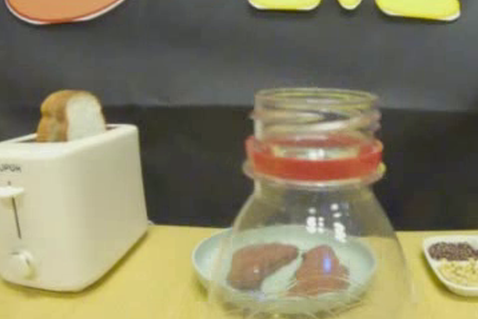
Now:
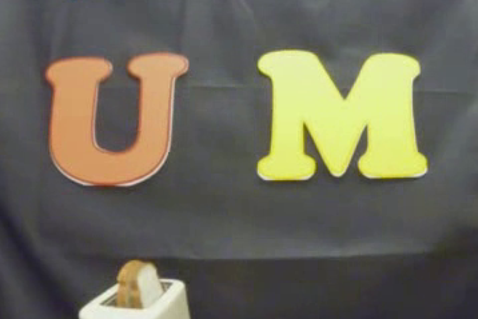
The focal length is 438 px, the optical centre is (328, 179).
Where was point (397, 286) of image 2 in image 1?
[419, 156]
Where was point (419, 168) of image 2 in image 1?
[450, 11]
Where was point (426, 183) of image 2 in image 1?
[459, 29]
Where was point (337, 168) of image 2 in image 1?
[348, 0]
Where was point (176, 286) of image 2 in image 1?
[126, 129]
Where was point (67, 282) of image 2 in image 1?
hidden
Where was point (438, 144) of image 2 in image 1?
out of view
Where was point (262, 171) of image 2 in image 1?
out of view
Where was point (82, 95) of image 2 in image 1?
out of view
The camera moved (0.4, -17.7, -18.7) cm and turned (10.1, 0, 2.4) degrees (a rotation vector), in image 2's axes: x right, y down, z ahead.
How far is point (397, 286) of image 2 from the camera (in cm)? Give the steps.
Match in image 1: (419, 156)
Lens distortion: too large to triangulate
Depth by eye ~ 85.7 cm
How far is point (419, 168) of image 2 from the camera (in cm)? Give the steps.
Match in image 1: (450, 11)
Lens distortion: too large to triangulate
Depth by eye ~ 88.3 cm
